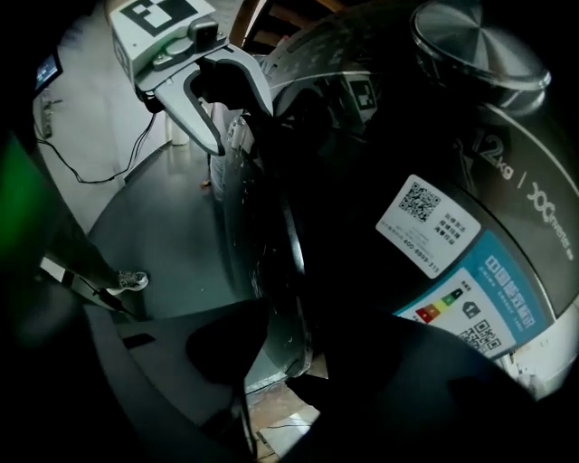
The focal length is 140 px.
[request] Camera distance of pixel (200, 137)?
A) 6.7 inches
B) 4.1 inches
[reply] B
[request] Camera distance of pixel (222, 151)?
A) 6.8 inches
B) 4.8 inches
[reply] B
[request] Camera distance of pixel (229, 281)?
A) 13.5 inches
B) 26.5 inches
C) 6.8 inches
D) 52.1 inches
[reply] B
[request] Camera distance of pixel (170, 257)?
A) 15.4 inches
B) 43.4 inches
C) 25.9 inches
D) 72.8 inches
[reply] C
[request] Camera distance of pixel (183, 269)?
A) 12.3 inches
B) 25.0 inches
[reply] B
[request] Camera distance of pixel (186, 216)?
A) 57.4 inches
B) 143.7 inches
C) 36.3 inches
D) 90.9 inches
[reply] C
